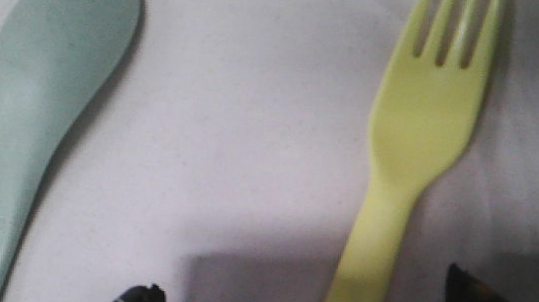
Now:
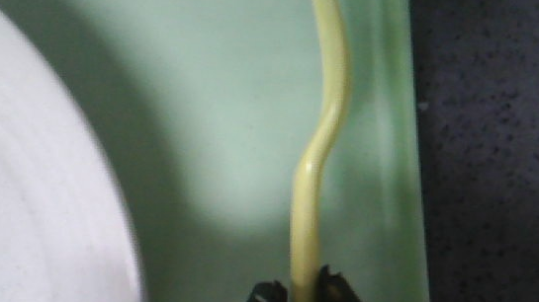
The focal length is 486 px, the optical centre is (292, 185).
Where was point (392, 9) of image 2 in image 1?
out of view
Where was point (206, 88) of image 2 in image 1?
out of view
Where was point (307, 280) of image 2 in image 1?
moved
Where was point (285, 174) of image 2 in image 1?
out of view
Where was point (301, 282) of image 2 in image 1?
moved
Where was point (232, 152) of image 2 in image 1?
out of view
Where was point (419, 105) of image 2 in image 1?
out of view
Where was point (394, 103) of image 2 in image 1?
out of view
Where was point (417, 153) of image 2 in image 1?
out of view
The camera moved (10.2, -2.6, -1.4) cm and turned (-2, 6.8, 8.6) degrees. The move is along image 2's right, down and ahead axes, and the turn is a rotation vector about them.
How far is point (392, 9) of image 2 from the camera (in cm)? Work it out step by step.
In image 1: out of view, so can't triangulate
Depth ~ 13.6 cm
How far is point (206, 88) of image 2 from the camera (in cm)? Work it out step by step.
In image 1: out of view, so can't triangulate
Depth ~ 14.4 cm
